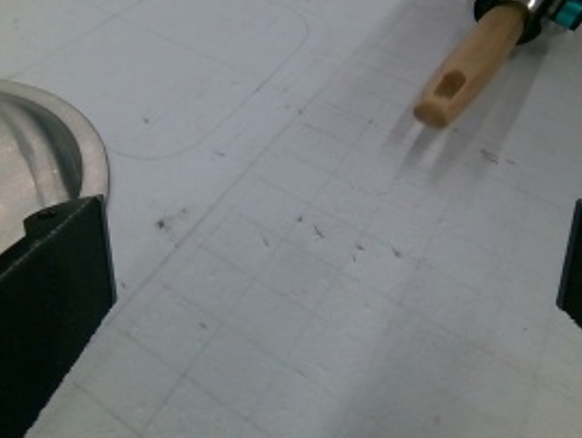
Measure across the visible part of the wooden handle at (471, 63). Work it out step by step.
Physical span ≈ 2.3 cm
Edges: (455, 50), (490, 79)
Span in pixels = √((490 - 455)² + (79 - 50)²) = 45 px
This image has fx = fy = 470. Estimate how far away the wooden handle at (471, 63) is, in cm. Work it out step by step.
Distance = focal length · physical span / span in pixels = 470 · 2.3 / 45 = 24.0 cm
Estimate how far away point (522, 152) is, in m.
0.22
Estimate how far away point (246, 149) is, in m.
0.21
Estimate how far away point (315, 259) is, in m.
0.17
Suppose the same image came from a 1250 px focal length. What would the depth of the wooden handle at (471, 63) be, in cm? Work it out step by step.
Distance = focal length · physical span / span in pixels = 1250 · 2.3 / 45 = 63.9 cm
